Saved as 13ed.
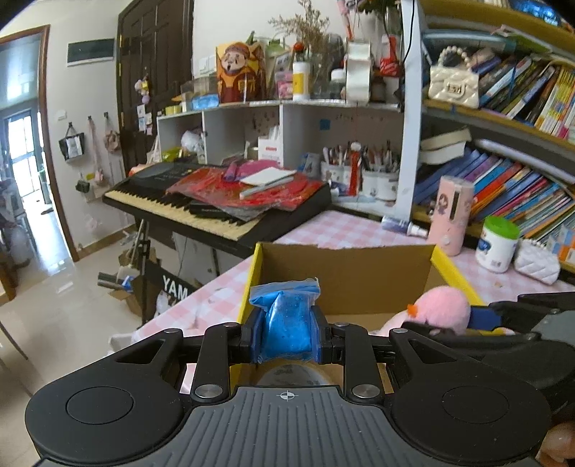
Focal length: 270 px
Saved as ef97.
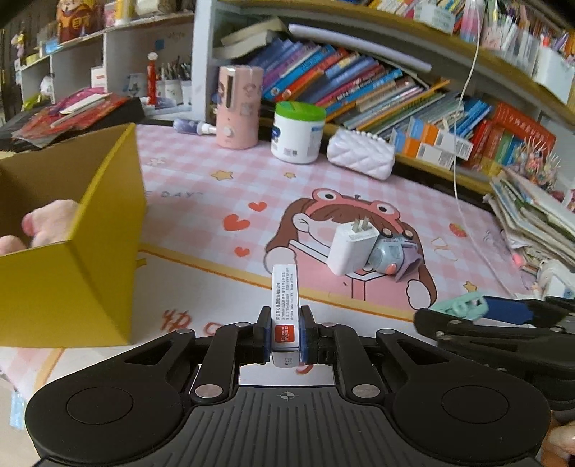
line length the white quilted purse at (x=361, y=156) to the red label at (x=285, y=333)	41 cm
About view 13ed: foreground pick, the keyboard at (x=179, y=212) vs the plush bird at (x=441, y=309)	the plush bird
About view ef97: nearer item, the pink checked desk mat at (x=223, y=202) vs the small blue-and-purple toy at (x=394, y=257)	the small blue-and-purple toy
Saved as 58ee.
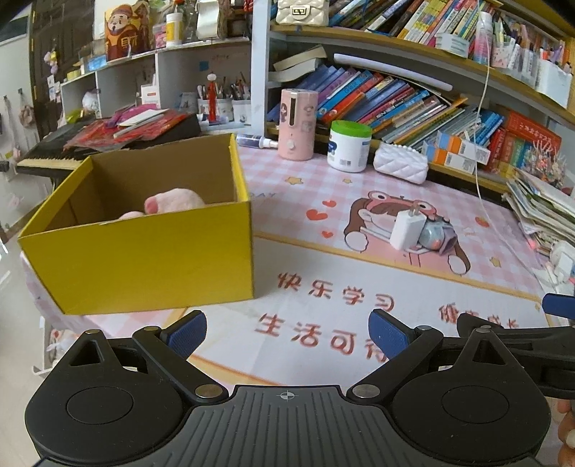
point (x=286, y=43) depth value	62 cm
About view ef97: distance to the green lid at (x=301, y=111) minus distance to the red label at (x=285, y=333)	30 cm
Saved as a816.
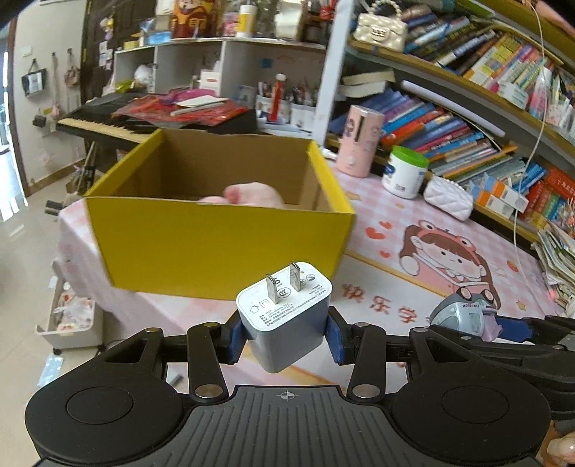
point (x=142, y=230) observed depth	21 cm
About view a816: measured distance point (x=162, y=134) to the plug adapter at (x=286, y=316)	36 cm
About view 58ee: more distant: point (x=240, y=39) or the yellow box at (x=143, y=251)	point (x=240, y=39)
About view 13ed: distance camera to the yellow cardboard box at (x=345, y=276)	35 cm
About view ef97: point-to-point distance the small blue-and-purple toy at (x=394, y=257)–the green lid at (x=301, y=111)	30 cm
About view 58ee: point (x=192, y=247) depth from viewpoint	22 cm
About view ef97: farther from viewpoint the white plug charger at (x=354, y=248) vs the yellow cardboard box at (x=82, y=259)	the white plug charger
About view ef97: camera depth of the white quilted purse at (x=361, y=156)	45 cm
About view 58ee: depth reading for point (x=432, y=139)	60 cm
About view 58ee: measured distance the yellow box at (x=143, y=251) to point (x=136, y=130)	61 cm
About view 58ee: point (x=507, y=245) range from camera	39 cm
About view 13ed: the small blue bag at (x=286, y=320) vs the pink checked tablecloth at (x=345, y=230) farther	the pink checked tablecloth
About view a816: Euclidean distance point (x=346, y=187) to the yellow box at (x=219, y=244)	40 cm
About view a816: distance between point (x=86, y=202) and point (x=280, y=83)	64 cm
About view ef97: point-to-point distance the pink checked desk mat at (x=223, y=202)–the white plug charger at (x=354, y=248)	19 cm
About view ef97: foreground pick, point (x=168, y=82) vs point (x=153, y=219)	point (x=153, y=219)
